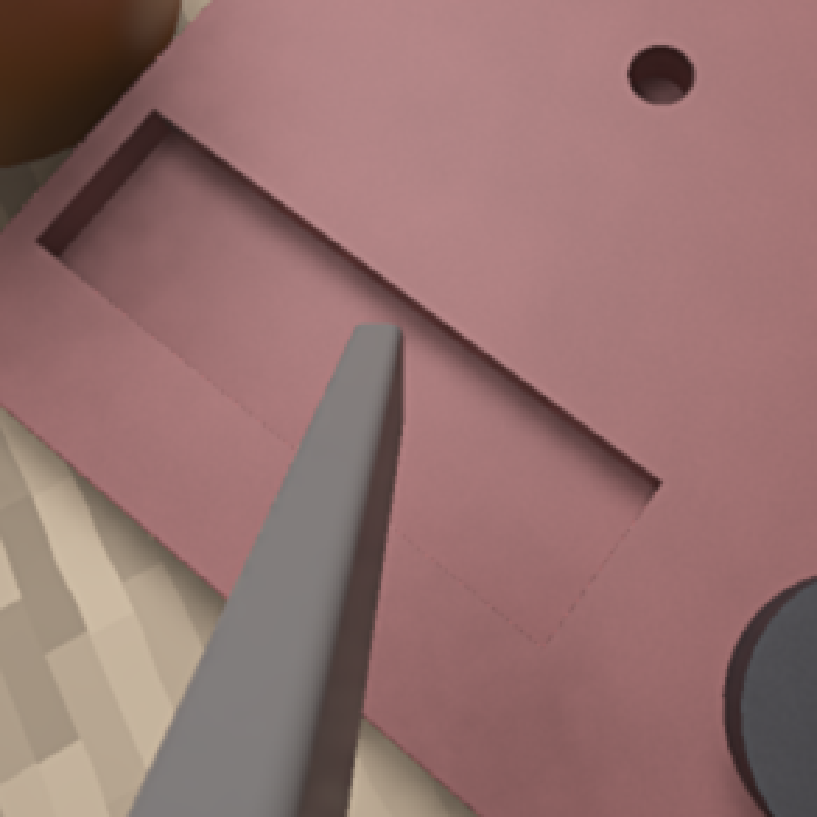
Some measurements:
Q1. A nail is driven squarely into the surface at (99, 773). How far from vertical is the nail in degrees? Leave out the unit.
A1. 0

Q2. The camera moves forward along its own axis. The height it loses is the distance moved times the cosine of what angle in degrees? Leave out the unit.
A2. 13

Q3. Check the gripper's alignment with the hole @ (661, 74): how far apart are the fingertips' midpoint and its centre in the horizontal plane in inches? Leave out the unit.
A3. 2.6

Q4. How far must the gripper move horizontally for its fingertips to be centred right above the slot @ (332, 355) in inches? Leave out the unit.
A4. 2.1

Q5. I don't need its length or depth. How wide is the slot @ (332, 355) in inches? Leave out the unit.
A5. 1.3

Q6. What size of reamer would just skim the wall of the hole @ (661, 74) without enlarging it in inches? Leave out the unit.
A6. 0.5

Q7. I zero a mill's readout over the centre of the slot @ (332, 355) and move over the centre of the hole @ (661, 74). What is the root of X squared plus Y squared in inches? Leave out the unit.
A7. 3.0

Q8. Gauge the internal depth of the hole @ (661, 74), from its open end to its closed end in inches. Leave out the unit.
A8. 0.5

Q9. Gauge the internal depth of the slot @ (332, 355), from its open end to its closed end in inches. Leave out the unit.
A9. 0.4

